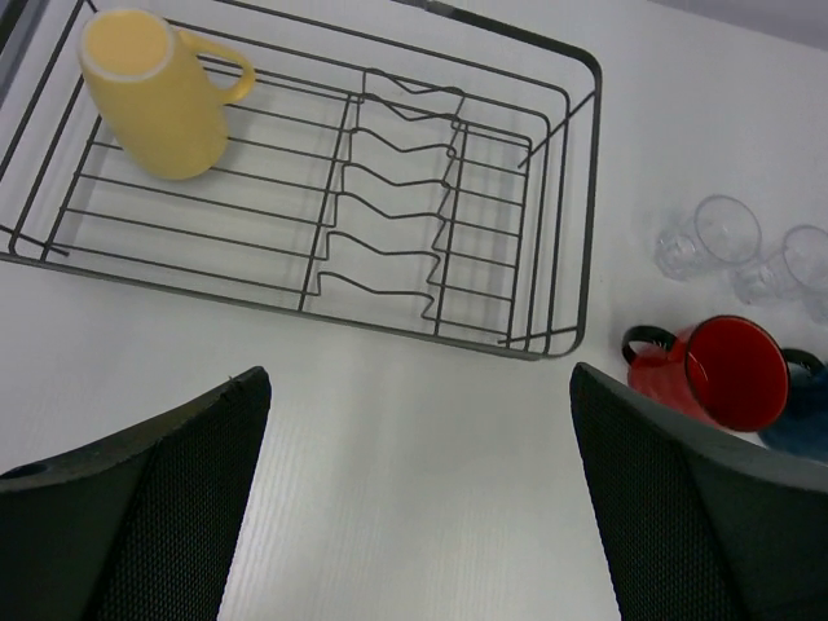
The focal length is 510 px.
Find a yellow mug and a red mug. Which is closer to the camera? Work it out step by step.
Yellow mug: at (157, 97), depth ≈ 32.2 cm
Red mug: at (719, 371), depth ≈ 43.1 cm
Depths: 32.2 < 43.1
Answer: yellow mug
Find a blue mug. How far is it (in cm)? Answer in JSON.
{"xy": [797, 432], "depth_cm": 41.1}
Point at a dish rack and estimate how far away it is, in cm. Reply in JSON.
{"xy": [401, 188], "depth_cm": 45.4}
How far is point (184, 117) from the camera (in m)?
0.35
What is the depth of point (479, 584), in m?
0.38
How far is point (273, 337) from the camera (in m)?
0.40
